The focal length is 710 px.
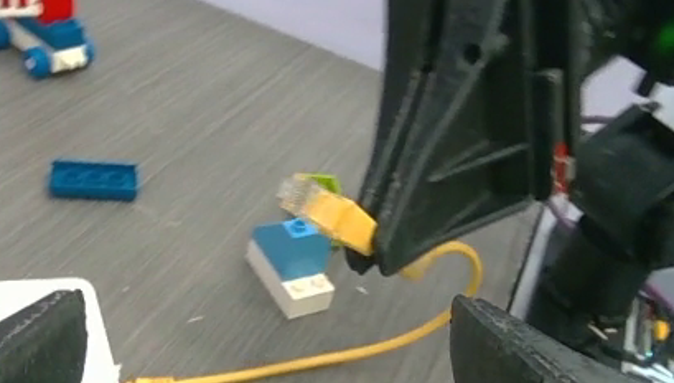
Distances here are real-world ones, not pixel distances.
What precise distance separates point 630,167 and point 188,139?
345 mm

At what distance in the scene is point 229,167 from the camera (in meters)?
0.589

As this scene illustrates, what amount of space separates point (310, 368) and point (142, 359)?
103 millimetres

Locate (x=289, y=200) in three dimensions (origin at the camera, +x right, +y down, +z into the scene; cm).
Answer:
(-1.5, 0.3, 21.8)

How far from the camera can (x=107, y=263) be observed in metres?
0.464

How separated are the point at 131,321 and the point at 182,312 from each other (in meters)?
0.033

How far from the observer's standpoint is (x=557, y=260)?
21.07 inches

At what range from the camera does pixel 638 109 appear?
478 millimetres

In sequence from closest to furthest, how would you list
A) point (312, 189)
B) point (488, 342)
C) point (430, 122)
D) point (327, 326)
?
1. point (488, 342)
2. point (312, 189)
3. point (430, 122)
4. point (327, 326)

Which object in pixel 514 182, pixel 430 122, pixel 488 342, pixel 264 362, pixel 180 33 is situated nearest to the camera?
pixel 488 342

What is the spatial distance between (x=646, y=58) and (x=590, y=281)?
7.73 inches

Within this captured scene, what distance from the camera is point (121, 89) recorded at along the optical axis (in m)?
0.648

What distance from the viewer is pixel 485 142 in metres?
0.275

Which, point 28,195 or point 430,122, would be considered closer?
point 430,122

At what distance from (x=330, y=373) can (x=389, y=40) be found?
0.237 meters

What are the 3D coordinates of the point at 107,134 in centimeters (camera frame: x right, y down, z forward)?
(-19.2, -4.8, 58.5)

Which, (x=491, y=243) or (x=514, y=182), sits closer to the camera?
(x=514, y=182)

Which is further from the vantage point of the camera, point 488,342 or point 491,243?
point 491,243

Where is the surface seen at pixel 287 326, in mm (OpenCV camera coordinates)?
(-33, 88, 461)

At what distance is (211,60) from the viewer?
2.432 ft

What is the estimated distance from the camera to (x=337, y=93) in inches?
29.50

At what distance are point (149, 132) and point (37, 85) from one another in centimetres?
11.7

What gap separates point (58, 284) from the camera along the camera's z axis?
1.346 ft
